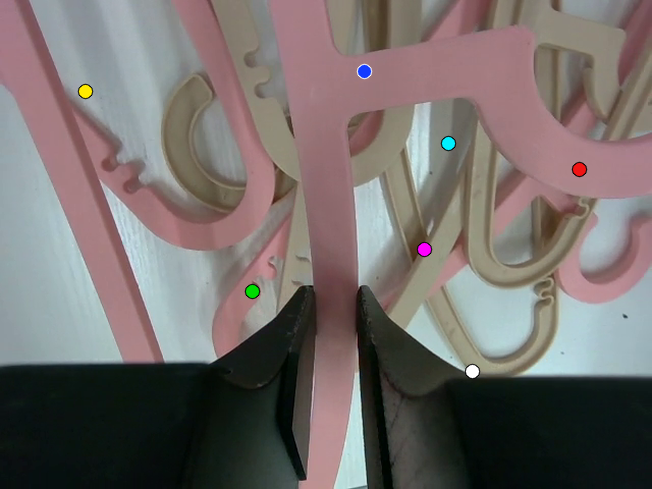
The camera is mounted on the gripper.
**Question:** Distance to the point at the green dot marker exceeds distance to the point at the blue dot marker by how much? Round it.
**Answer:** Approximately 0.12 m.

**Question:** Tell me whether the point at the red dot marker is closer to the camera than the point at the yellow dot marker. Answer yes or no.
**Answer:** Yes.

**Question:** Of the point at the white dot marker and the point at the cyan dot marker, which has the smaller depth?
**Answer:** the point at the cyan dot marker

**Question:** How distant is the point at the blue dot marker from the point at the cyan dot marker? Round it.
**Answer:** Around 0.14 m, point to point.

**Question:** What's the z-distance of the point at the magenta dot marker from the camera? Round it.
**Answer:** I'd estimate 0.24 m.

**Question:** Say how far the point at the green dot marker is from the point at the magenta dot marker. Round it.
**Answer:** Best guess: 0.10 m.

